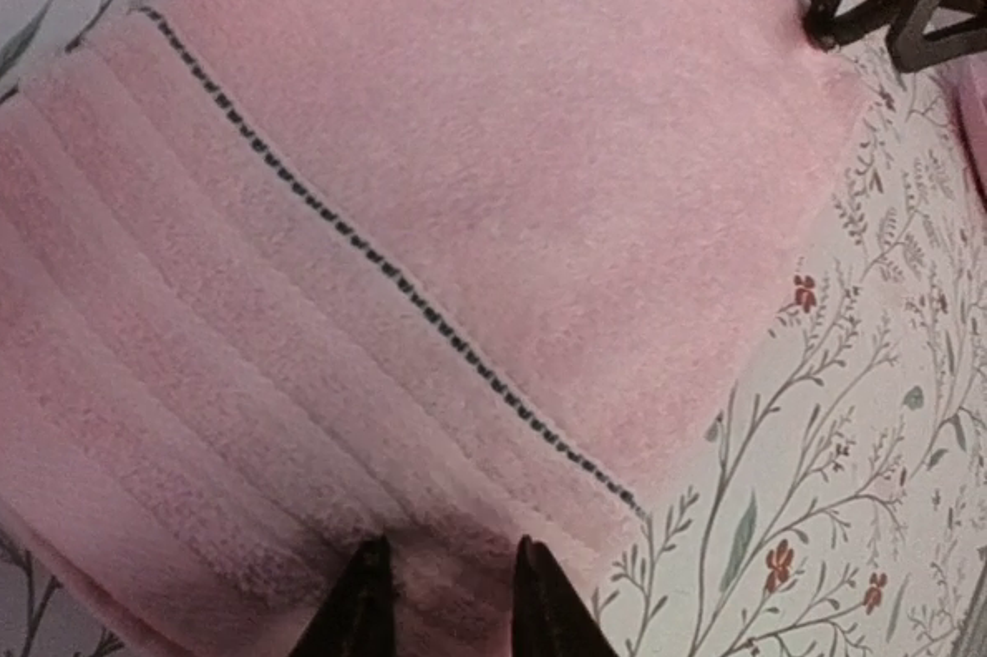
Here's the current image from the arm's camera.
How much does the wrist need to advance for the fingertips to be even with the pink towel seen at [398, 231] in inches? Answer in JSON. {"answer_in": 1.5}
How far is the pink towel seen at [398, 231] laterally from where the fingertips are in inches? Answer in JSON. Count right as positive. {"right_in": -0.4}
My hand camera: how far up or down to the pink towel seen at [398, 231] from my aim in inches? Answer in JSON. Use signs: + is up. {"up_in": 1.9}
